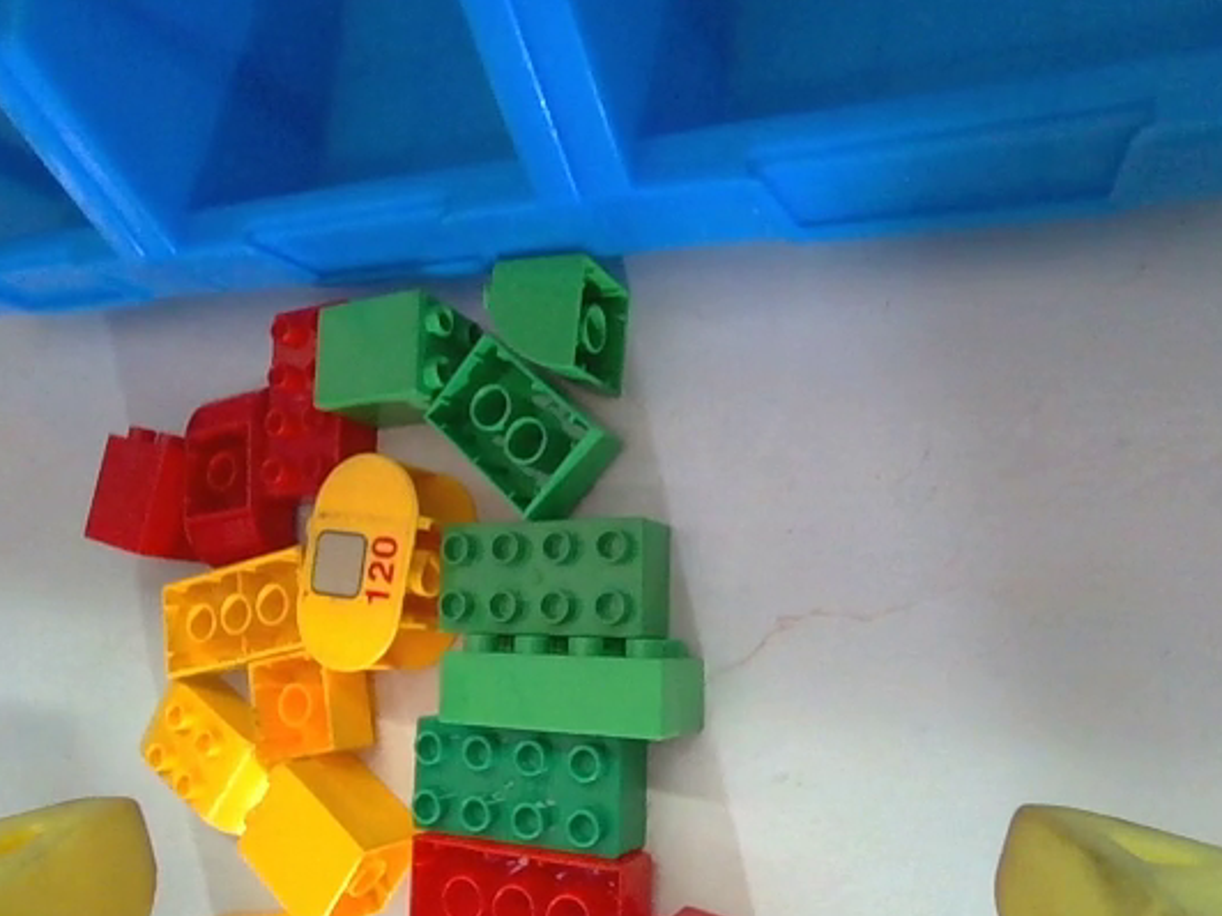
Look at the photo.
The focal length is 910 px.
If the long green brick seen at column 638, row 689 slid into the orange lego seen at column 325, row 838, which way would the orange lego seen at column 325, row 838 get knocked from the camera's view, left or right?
Left
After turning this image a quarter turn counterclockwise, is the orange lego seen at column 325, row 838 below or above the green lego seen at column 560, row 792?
Below
